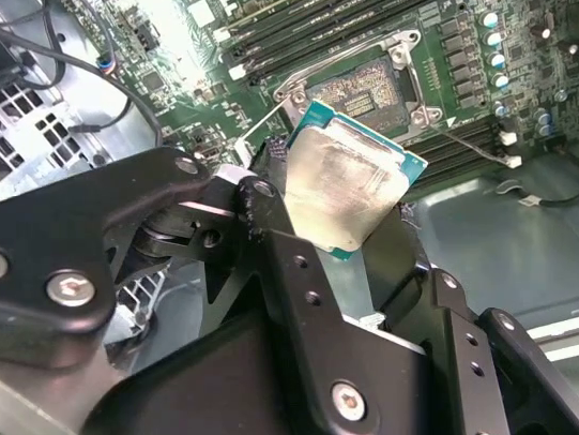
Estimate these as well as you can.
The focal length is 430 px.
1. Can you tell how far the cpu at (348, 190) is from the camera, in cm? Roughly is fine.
Around 14 centimeters
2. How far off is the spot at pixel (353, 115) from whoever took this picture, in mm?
Around 295 millimeters
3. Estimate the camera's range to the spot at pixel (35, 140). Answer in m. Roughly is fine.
Around 0.29 meters
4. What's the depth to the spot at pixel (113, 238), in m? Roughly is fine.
Around 0.08 meters
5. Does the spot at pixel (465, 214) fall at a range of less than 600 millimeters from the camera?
Yep
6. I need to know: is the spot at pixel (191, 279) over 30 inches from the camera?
Nope
